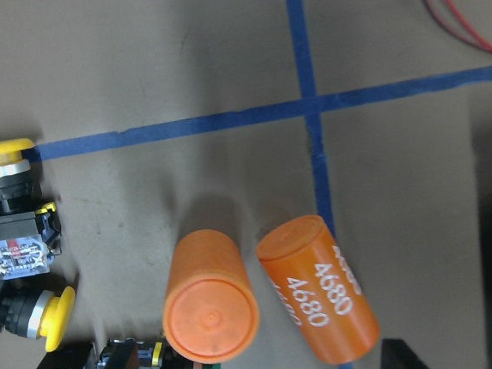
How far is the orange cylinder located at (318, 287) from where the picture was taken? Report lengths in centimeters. ~22 centimeters
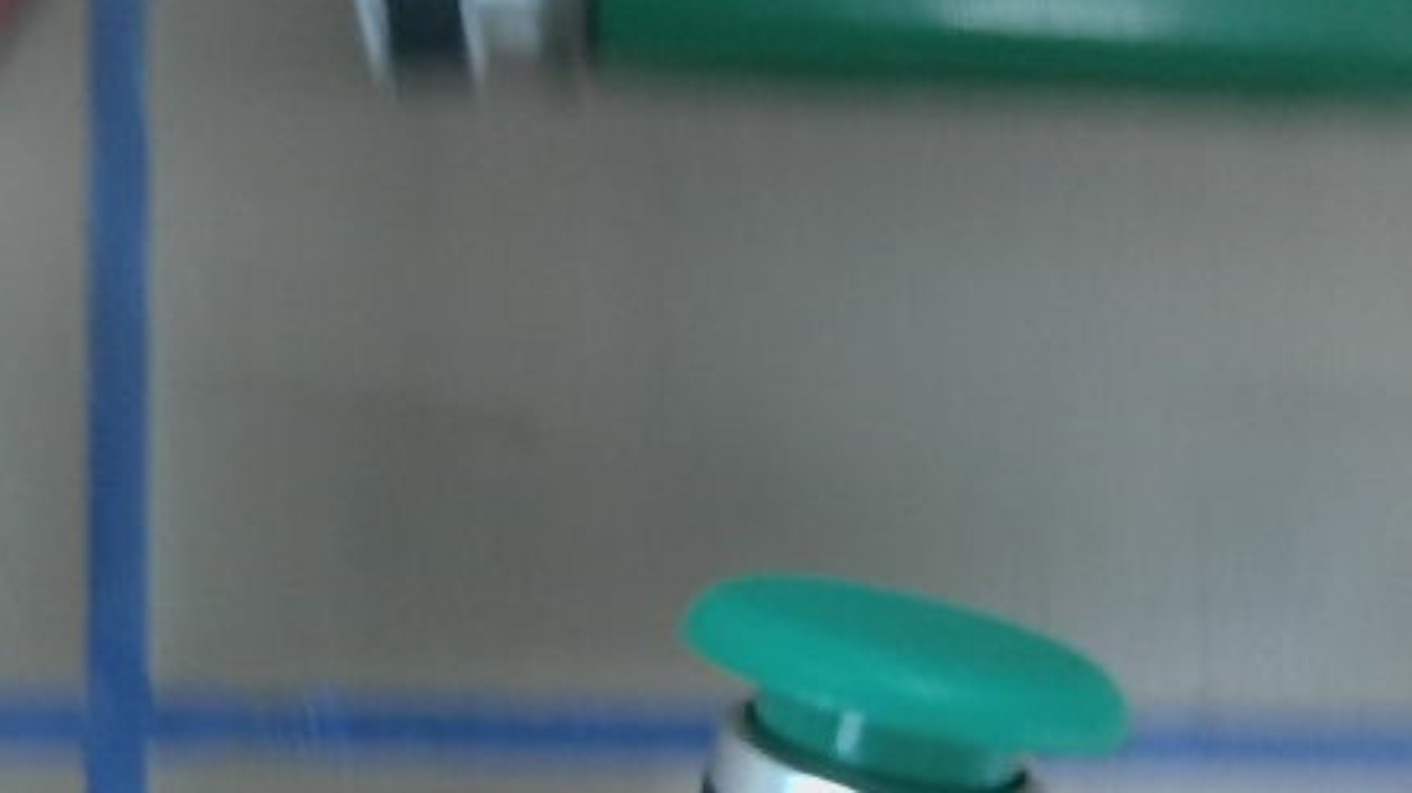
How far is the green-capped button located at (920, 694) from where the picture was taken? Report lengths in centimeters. ~13 centimeters
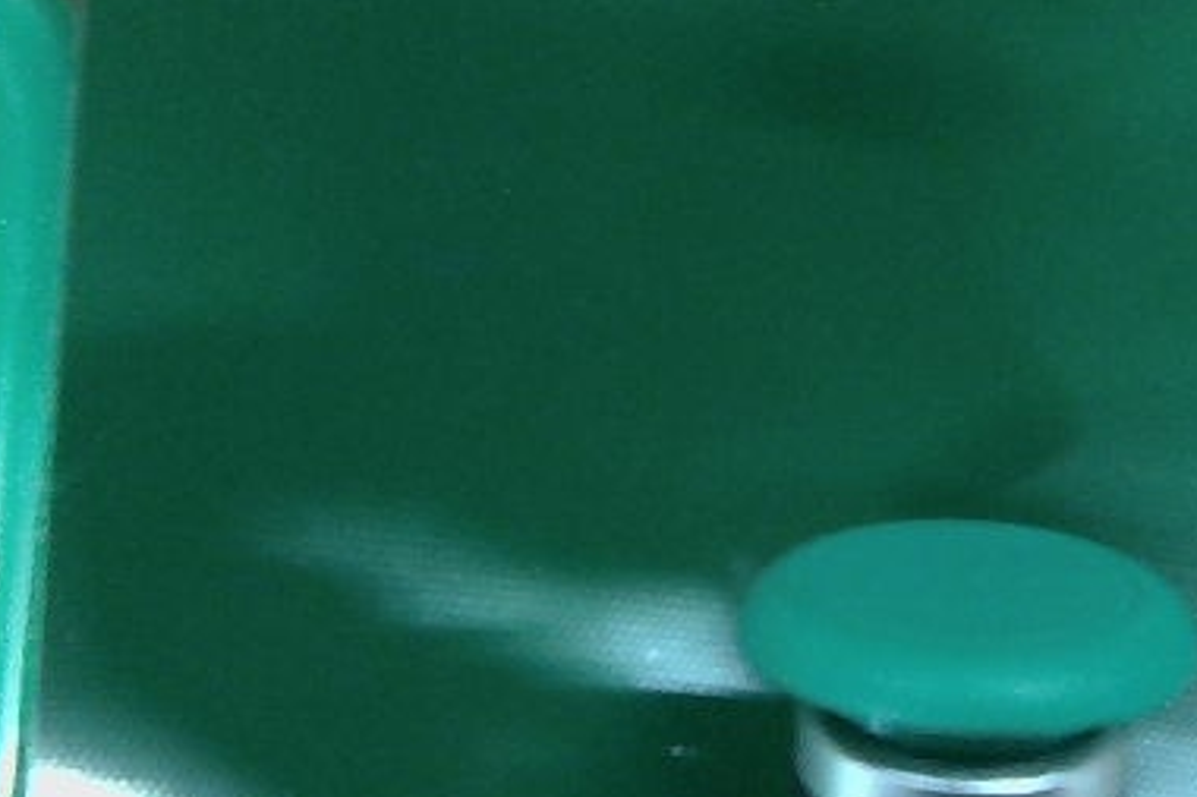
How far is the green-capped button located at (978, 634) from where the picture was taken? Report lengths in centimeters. ~13 centimeters
